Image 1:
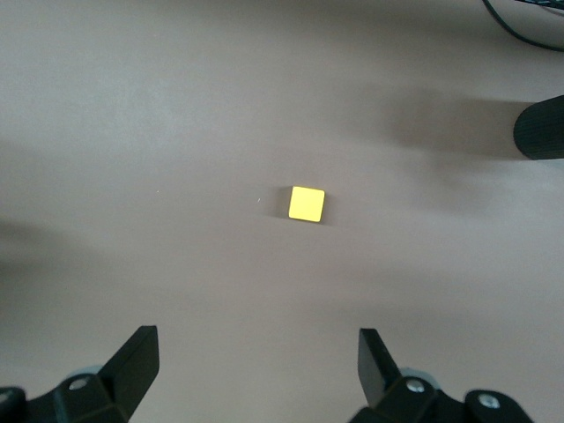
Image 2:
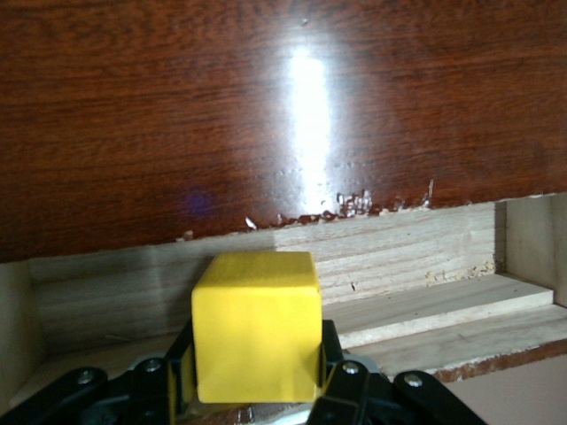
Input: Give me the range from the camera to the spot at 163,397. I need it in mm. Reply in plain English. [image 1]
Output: Maybe 624 millimetres.
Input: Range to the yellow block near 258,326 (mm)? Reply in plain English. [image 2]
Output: Roughly 132 millimetres from the viewpoint.
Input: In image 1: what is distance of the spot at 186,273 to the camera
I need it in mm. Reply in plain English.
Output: The camera is 600 millimetres from the spot at 186,273.
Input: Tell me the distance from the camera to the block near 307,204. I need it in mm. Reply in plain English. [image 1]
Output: I'd say 537 millimetres.
